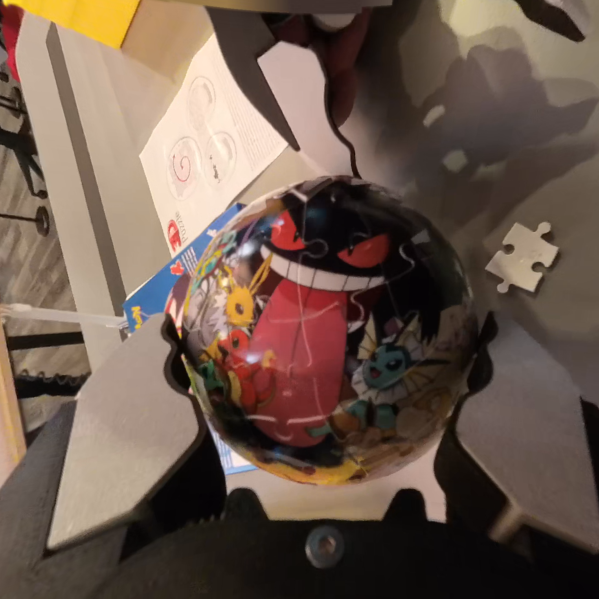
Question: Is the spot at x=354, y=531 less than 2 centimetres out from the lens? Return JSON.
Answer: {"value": false}

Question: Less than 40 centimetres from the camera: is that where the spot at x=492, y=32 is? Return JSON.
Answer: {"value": true}

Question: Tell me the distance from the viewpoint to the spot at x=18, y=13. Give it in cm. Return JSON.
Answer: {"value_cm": 232.7}

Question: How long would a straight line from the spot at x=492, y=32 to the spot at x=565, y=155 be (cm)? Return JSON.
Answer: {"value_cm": 8.2}

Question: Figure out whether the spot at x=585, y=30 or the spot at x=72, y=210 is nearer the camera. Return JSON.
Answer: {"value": "spot at x=585, y=30"}

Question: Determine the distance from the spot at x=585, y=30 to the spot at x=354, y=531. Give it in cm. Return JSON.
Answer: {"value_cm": 20.5}

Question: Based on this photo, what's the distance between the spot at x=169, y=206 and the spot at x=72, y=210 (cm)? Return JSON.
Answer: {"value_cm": 29.4}

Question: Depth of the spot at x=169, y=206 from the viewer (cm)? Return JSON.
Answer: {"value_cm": 38.8}

